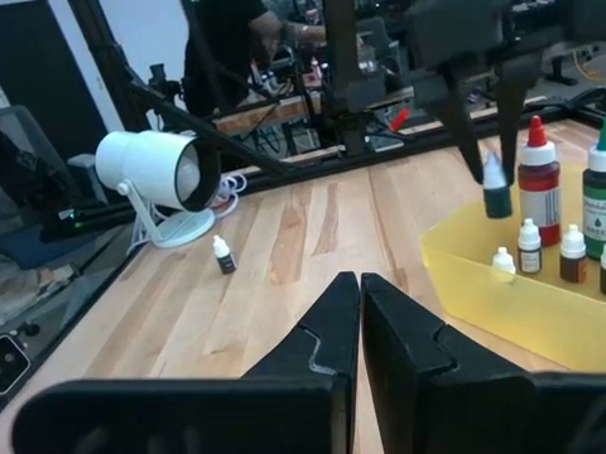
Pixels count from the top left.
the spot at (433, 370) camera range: 5.9 cm
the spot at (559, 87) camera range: 372.6 cm
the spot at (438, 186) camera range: 56.7 cm
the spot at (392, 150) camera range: 71.6 cm
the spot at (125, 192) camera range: 58.2 cm
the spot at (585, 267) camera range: 31.4 cm
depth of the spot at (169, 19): 243.4 cm
